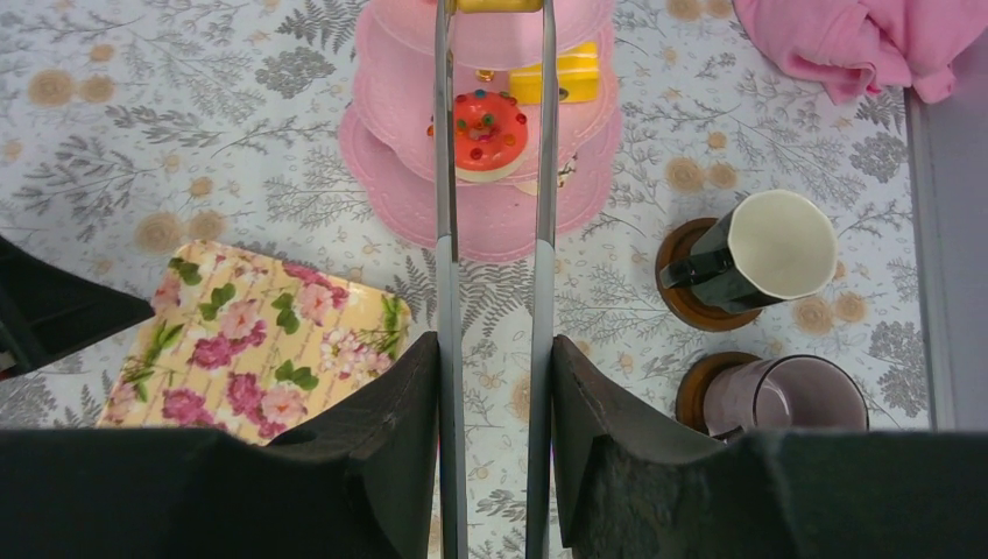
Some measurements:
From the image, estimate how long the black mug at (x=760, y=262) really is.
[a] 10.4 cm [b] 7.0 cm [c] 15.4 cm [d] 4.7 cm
[a] 10.4 cm
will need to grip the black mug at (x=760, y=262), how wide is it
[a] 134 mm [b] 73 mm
[b] 73 mm
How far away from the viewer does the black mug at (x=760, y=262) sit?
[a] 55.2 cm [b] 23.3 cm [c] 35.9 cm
[c] 35.9 cm
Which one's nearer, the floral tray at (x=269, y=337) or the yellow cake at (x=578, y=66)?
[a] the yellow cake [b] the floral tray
[a] the yellow cake
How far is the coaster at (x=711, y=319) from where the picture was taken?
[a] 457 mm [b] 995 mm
[a] 457 mm
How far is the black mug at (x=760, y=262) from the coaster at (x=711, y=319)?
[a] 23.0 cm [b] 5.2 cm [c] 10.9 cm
[c] 10.9 cm
